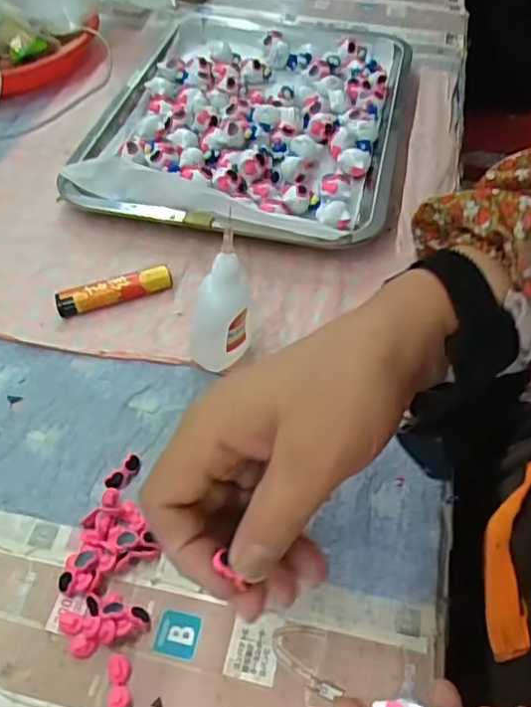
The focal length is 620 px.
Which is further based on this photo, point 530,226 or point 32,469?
point 32,469

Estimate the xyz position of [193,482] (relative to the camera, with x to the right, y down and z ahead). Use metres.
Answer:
(-0.029, 0.052, 0.249)

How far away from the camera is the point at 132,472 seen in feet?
1.140

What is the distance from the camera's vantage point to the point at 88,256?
465mm

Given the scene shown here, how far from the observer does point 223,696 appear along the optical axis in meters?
0.280

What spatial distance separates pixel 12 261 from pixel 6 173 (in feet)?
0.357

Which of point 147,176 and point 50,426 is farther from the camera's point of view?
point 147,176

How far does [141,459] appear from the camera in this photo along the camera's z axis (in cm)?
35.6

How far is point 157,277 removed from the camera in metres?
0.434

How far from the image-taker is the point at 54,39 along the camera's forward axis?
2.086 feet

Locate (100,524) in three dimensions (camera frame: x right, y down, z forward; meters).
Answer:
(-0.086, 0.089, 0.323)

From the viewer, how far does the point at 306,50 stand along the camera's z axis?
23.66 inches

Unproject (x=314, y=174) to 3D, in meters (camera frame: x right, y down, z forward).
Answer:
(0.041, -0.149, 0.513)

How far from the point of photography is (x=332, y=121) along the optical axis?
52.8cm

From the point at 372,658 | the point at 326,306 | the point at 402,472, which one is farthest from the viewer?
the point at 326,306

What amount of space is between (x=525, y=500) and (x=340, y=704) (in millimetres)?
215

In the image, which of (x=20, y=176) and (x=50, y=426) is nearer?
(x=50, y=426)

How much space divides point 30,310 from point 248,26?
0.407m

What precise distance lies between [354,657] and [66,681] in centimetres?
13.4

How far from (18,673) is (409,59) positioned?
60.3 centimetres

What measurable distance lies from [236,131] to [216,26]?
8.63 inches

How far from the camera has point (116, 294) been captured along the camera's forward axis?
42.7 cm

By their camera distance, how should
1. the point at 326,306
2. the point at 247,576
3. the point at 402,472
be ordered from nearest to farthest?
the point at 247,576 → the point at 402,472 → the point at 326,306
